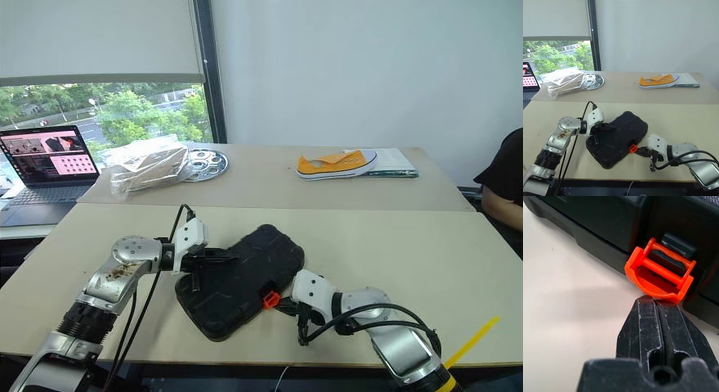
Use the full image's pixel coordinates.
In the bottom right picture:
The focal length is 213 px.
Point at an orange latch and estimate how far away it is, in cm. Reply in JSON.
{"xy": [660, 275], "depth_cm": 9.5}
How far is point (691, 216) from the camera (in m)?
0.08
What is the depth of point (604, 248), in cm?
11.3
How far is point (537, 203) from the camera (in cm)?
12.4
